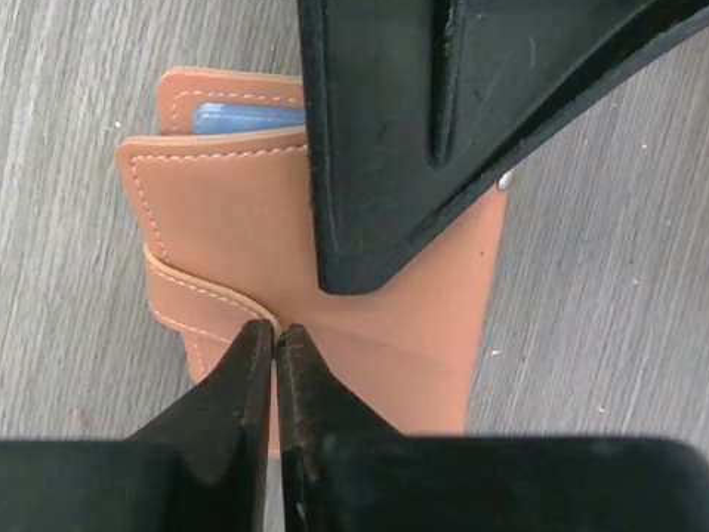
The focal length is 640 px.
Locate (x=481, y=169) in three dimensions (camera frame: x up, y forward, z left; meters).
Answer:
(0.018, 0.119, -0.023)

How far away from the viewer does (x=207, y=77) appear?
12.2 centimetres

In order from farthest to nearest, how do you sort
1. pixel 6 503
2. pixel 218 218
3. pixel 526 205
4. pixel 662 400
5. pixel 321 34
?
pixel 662 400 → pixel 526 205 → pixel 218 218 → pixel 321 34 → pixel 6 503

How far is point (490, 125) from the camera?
0.114 metres

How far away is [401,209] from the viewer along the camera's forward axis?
0.123 meters

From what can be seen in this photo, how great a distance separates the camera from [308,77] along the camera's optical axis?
0.103 meters

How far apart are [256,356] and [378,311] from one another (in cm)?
3.8

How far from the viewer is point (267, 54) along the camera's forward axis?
0.213 metres

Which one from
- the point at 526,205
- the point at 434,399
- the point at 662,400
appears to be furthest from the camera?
the point at 662,400

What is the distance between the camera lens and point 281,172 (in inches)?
4.93

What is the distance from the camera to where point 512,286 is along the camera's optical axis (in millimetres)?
253

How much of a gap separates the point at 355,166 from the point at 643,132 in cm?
18.4

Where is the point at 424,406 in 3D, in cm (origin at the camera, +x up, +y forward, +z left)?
(-3.5, 16.2, -1.7)

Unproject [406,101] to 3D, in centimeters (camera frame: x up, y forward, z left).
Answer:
(2.8, 10.9, -0.9)

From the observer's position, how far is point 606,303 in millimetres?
266

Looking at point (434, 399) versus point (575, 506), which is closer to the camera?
point (575, 506)

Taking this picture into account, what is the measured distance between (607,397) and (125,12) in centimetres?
23.5

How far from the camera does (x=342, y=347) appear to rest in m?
0.150

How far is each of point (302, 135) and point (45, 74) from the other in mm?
119

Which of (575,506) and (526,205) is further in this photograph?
(526,205)

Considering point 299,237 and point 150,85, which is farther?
point 150,85

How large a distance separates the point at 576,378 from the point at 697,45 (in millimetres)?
138

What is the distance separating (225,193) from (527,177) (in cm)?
15.1
